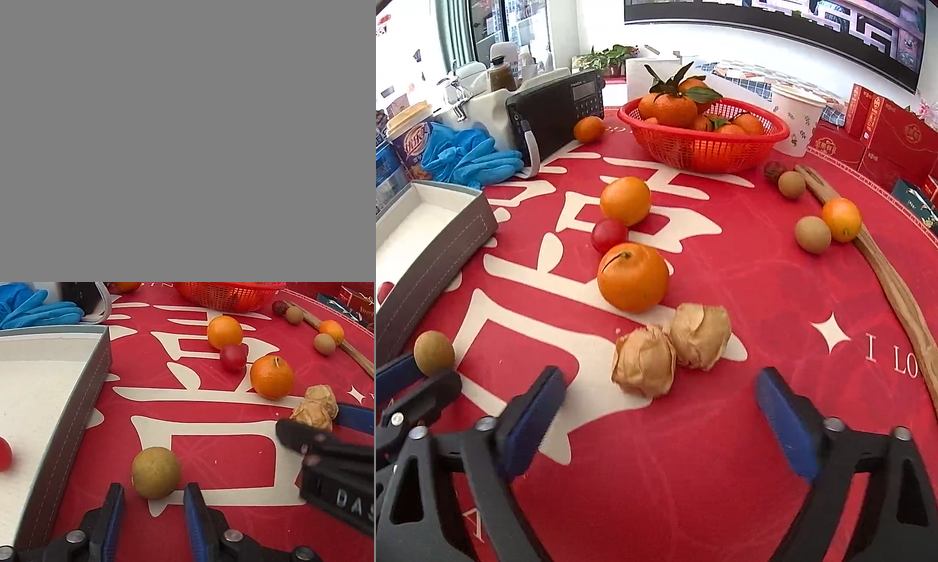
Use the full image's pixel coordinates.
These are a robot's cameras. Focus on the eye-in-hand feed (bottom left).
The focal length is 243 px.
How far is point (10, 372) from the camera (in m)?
0.192
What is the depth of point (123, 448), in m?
0.148
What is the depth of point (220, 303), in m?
0.250
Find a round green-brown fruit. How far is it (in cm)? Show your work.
Pixel: (156, 473)
Edges: (156, 446), (156, 500)
Size in pixels = 500 - 446 = 54 px
Actual size ~ 2.7 cm
Depth = focal length * actual size / size in pixels = 243 * 2.7 / 54 = 12.2 cm
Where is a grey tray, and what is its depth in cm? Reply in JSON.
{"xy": [88, 382], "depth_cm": 14.4}
